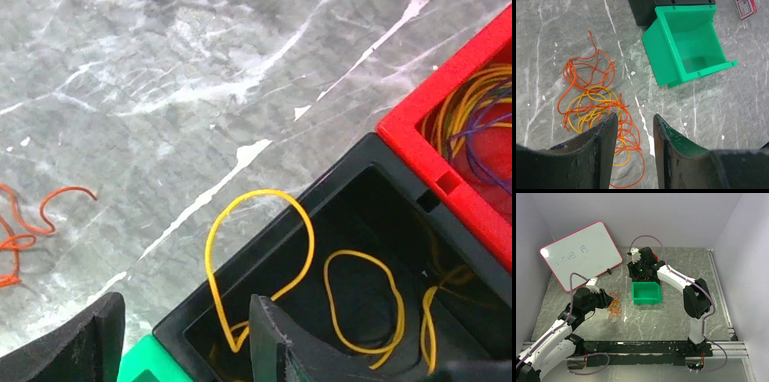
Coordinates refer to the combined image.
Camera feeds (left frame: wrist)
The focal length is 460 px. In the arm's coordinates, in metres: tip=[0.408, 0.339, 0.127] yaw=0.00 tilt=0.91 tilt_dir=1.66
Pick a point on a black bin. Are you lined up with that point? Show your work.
Black bin: at (356, 165)
Where the gripper would land if it went straight down: (200, 295)
Gap right in the image ≈ 0.061 m
Gap up in the image ≈ 0.051 m
Image right, in the arm's axes = (cos(yaw), sin(yaw)) = (cos(0.00), sin(0.00)) = (1.000, 0.000)
Image up, in the arm's axes = (-sin(yaw), cos(yaw)) = (0.000, 1.000)
Move = gap right × image right + gap up × image up = 0.061 × (1.000, 0.000) + 0.051 × (0.000, 1.000) = (0.061, 0.051) m
Target = tip + move = (0.408, 0.339) + (0.061, 0.051) = (0.469, 0.390) m
Distance to move = √(0.061² + 0.051²) = 0.080 m
Lined up (within 0.02 m)? 0.080 ≥ 0.02, so no
